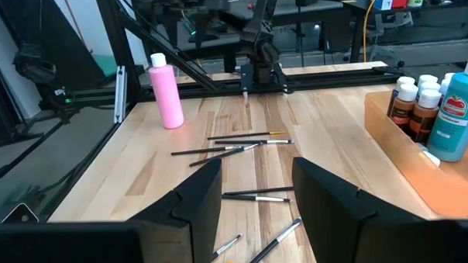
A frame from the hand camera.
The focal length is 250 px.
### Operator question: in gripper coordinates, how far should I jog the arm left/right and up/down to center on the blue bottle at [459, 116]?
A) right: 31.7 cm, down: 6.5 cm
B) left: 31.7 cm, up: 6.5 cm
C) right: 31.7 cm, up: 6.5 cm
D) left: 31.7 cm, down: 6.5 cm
A) right: 31.7 cm, down: 6.5 cm

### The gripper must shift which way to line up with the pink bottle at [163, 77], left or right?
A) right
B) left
B) left

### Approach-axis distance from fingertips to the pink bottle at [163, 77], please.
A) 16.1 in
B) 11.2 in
A) 16.1 in

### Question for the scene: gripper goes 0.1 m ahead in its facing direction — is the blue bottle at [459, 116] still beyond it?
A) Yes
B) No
A) Yes

